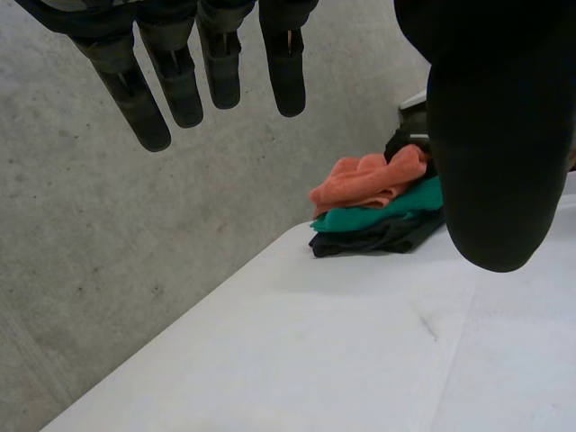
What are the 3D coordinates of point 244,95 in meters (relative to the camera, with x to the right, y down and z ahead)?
(-0.119, -0.330, 0.945)

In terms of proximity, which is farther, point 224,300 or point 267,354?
point 224,300

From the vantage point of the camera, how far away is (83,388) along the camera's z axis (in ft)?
1.892

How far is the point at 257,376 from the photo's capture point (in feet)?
1.383

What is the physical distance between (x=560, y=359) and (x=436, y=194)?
29.8 cm

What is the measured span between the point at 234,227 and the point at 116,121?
0.340 meters

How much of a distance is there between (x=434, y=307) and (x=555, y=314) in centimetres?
11.5

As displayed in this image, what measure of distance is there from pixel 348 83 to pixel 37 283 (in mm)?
1205

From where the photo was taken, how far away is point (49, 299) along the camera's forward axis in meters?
0.561

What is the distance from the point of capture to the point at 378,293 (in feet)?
1.580

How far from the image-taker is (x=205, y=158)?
822 millimetres

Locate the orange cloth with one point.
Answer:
[370, 180]

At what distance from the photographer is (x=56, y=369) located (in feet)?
1.818

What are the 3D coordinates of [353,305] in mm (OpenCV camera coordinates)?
(88, 118, 482)

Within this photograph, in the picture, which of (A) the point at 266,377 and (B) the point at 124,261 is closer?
(A) the point at 266,377

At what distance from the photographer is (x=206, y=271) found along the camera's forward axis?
2.564 ft

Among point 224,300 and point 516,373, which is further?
point 224,300

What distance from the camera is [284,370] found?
1.350ft
